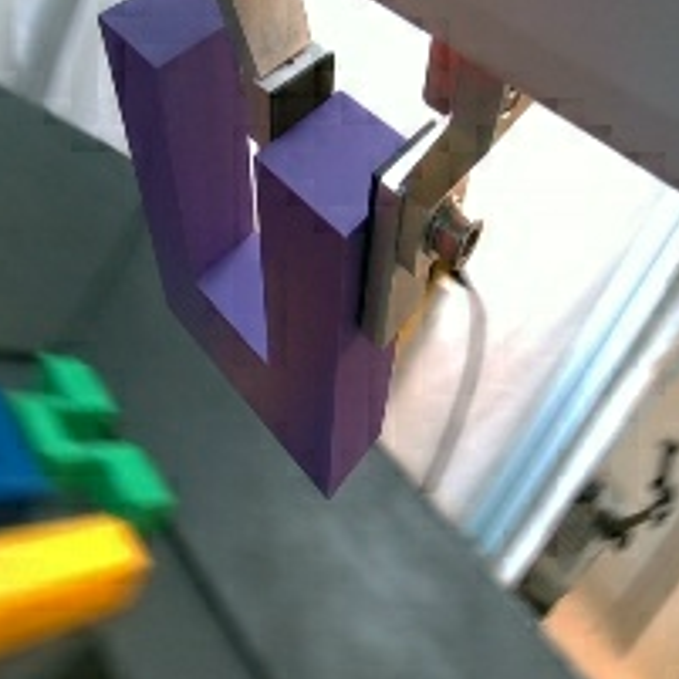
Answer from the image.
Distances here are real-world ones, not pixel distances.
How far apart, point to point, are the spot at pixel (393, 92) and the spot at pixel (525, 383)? Best guess: 315 mm.
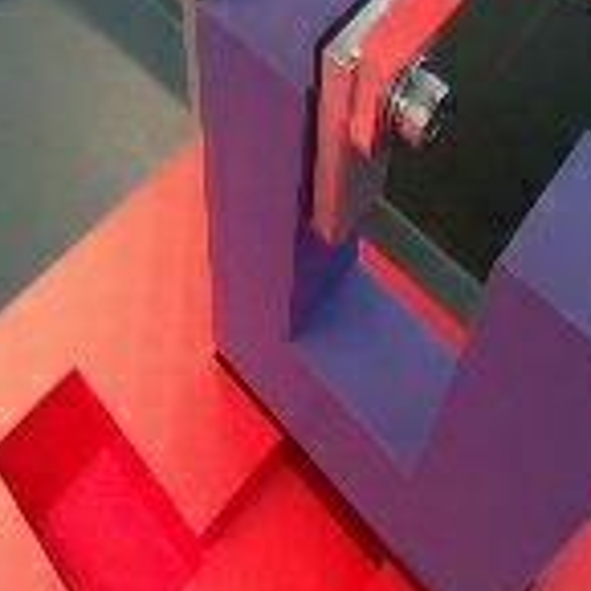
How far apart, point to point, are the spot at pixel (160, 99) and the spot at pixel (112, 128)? Best guess: 30 mm.
